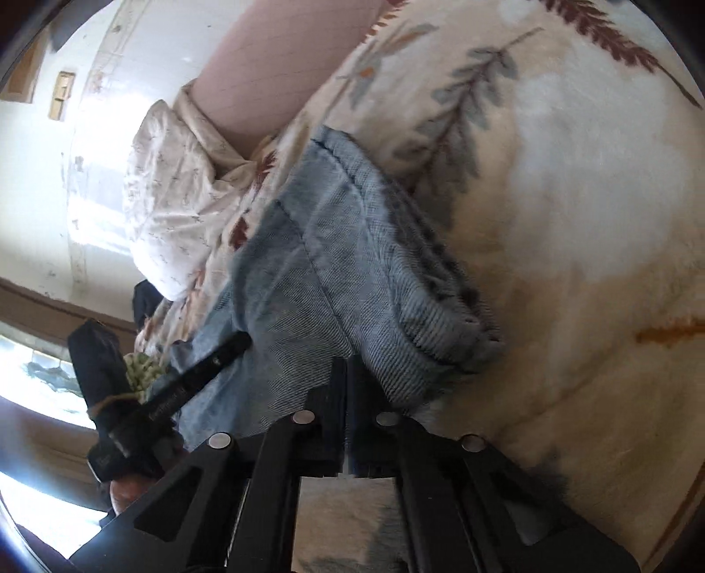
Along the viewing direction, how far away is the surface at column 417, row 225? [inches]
~4.0 inches
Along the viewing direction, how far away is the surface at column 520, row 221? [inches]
~3.1 inches
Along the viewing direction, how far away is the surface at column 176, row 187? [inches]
~14.0 inches
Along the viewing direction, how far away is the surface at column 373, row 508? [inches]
~3.5 inches
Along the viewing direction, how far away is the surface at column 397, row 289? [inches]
~3.5 inches
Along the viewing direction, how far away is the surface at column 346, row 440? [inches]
~2.8 inches
